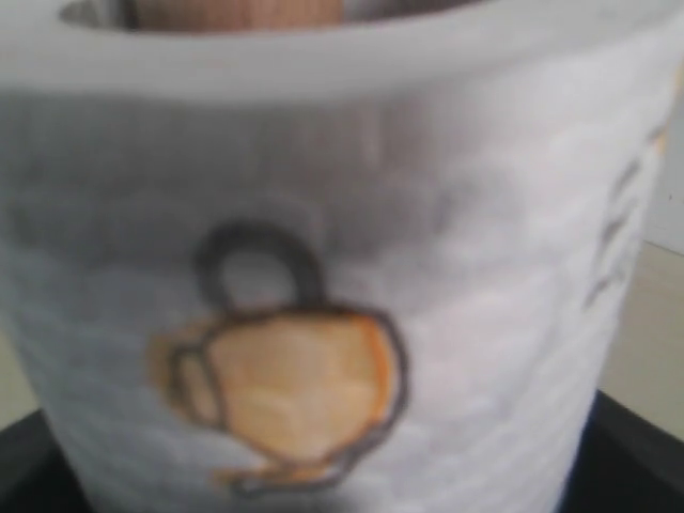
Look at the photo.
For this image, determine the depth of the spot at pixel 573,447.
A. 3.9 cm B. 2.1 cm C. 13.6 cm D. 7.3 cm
D. 7.3 cm
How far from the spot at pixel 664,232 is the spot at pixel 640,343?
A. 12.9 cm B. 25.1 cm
A. 12.9 cm
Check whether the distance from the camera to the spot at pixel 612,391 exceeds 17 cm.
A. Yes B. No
A. Yes
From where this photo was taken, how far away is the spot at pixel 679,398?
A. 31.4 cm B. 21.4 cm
A. 31.4 cm
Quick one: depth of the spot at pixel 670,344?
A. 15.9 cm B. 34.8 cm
B. 34.8 cm
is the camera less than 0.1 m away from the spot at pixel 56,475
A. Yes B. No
A. Yes
